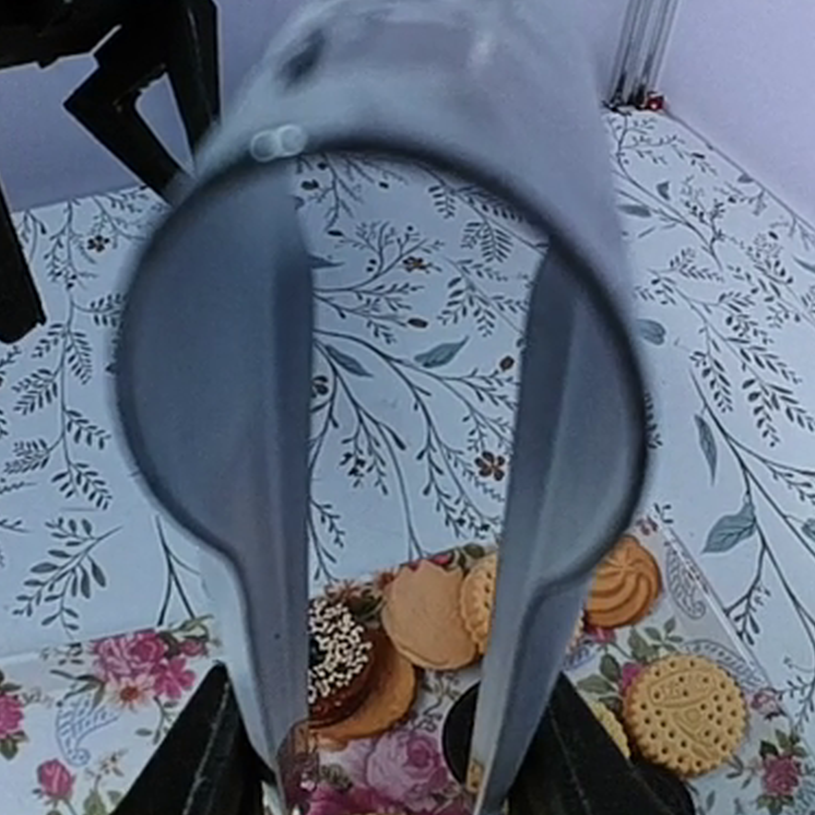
Say the golden cookie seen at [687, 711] is blown leftward. Does it drift toward the middle or the edge of the image?
The middle
Swiping the golden cookie away from the gripper: left or right, from the camera's view?
Right
